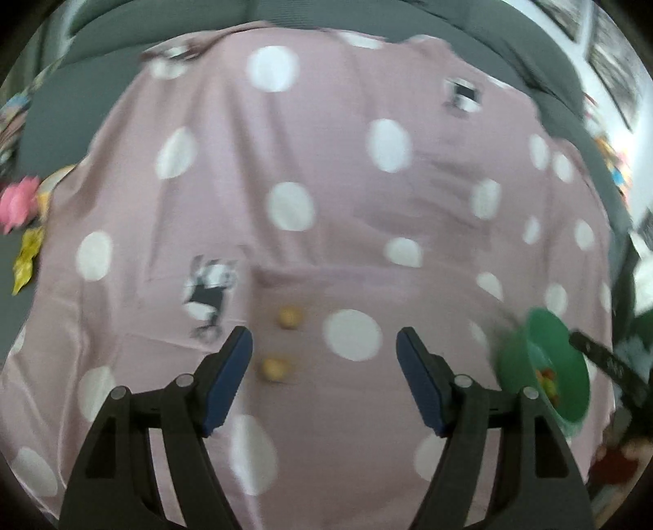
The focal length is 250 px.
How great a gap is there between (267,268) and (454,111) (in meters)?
0.346

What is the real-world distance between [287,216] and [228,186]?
8.5 cm

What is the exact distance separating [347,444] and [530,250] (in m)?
0.533

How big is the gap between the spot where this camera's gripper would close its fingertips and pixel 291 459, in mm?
143

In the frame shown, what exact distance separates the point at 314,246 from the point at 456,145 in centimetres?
25.8

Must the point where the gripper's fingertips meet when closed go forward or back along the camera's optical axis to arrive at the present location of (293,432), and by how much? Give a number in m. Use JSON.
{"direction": "forward", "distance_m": 0.061}

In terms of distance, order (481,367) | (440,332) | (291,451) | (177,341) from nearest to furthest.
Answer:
(291,451)
(177,341)
(481,367)
(440,332)

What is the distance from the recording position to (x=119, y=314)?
222mm

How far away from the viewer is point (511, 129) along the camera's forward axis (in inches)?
11.47

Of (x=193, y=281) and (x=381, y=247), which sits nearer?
(x=193, y=281)

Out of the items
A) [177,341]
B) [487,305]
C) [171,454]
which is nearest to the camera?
[171,454]

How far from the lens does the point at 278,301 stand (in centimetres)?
29.4

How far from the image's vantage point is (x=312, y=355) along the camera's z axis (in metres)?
0.256

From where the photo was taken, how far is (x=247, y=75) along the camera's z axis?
24.8 cm

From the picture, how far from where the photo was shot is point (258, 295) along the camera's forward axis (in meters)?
0.278

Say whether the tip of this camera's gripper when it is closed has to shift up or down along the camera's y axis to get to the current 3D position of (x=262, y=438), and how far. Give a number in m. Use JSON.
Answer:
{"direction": "down", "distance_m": 0.111}

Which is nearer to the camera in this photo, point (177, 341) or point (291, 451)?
point (291, 451)

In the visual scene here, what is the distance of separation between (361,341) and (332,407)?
0.090 metres

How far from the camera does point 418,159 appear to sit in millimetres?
311

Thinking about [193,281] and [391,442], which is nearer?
[391,442]

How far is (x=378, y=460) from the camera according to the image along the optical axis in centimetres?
18.3

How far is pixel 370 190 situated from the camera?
340mm

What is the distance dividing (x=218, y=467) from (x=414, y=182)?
16.09 inches

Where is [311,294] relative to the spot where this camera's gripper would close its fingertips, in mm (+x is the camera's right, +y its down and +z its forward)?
(-19, 0, 183)

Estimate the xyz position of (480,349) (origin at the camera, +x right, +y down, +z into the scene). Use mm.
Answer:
(194, 104, 262)

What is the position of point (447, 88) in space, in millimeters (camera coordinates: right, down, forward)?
(180, -267, 271)

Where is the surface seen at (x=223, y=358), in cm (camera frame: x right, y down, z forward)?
(-3.9, 3.4, 8.4)
